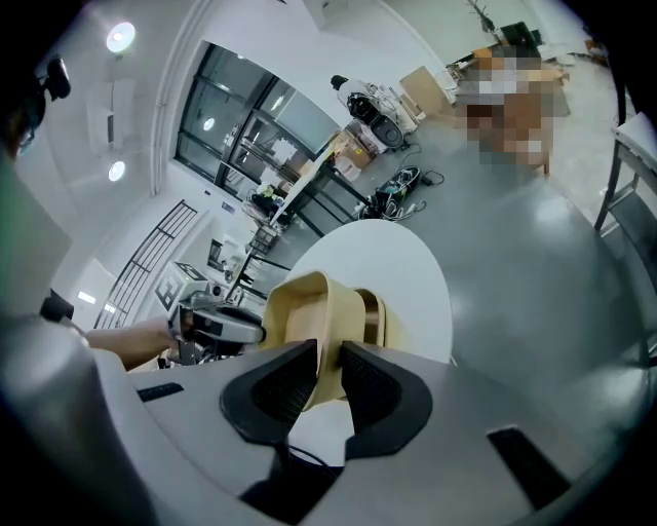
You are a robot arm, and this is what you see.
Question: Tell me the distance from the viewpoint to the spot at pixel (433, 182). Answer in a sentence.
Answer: The camera is 106.5 centimeters from the spot at pixel (433, 182).

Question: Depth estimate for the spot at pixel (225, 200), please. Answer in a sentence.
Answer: It's about 395.8 centimeters away.

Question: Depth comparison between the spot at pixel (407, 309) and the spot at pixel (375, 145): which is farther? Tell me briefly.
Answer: The spot at pixel (375, 145), by depth.

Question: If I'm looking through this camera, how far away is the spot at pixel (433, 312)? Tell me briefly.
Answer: 14.8 centimeters from the camera.

